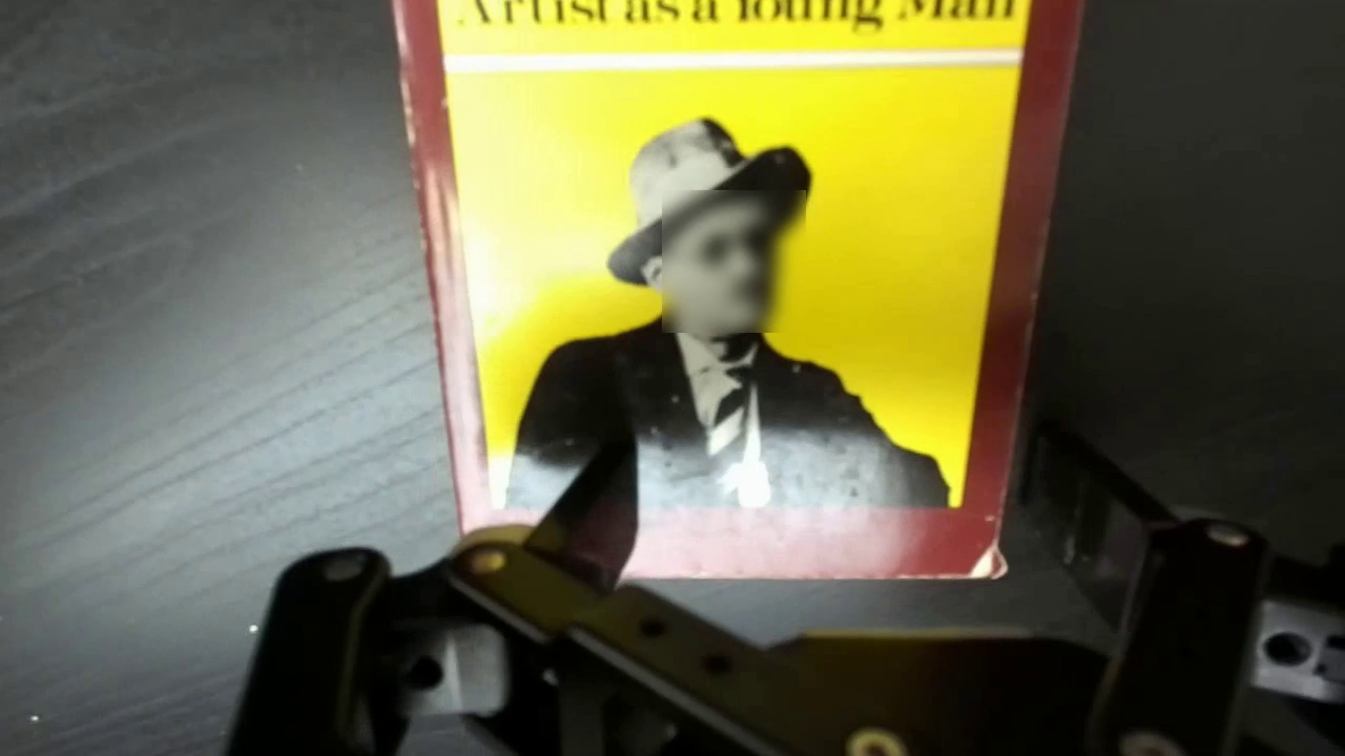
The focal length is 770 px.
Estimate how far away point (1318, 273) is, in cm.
14.6
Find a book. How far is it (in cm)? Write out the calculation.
Location: (736, 180)
Endpoints: (432, 288), (1036, 288)
Size in the image = 1036 − 432 = 604 px
True size ≈ 10.9 cm
Depth = focal length × true size ÷ size in the image = 770 × 10.9 ÷ 604 = 13.9 cm
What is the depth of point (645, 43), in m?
0.13
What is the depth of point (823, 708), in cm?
7.4
